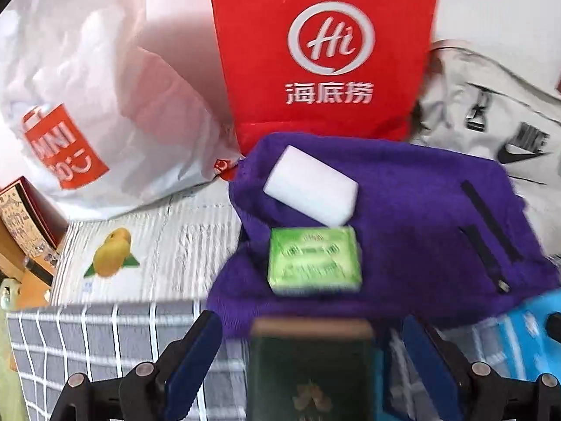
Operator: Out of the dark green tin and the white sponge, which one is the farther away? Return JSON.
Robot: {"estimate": "white sponge"}
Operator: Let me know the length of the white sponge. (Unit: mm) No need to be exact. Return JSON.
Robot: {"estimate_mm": 86}
